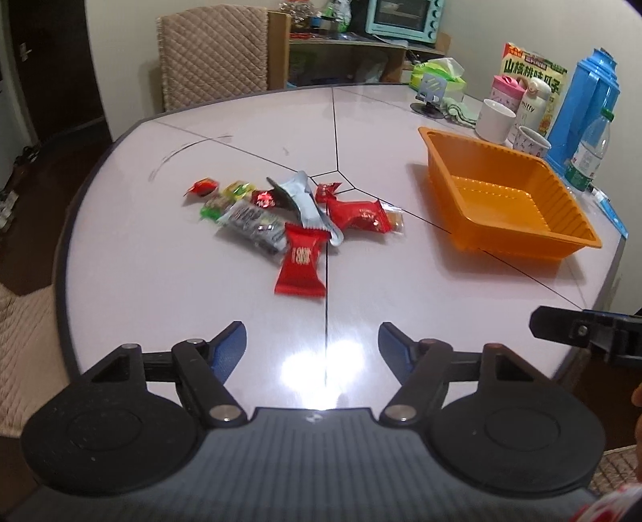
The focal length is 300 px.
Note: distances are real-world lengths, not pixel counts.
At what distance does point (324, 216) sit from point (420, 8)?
57.83 inches

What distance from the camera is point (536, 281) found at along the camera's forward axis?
0.319 meters

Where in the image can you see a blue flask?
(590, 105)

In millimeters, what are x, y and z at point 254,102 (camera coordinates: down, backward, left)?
(-323, -577, 127)

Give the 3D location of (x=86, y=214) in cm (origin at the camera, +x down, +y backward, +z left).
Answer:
(-5.6, -33.6, 32.6)

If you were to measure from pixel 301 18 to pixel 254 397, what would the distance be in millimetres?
1344

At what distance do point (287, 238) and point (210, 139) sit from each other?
0.958 ft

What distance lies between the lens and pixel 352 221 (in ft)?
1.063

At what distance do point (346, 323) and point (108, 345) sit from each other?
231 mm

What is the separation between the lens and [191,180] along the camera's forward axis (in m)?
0.388

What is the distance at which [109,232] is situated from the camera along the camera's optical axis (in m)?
0.317

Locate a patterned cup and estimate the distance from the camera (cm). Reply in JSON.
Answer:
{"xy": [532, 141], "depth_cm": 47.5}

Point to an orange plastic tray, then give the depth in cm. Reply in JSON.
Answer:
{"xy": [518, 237], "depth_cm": 30.3}

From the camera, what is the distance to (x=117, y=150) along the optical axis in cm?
44.5

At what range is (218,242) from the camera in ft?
1.052

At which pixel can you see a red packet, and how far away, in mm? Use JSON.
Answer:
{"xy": [300, 266], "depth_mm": 277}

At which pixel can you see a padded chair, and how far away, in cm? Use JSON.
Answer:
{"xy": [213, 52], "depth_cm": 93.2}

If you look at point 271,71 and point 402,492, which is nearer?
point 402,492

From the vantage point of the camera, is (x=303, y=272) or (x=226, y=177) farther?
(x=226, y=177)

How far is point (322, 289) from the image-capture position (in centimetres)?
28.0

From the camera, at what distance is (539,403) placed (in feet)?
0.167

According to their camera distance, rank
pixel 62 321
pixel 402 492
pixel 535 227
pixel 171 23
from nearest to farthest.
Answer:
pixel 402 492 → pixel 62 321 → pixel 535 227 → pixel 171 23

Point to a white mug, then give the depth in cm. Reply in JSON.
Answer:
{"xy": [494, 121], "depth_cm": 52.7}
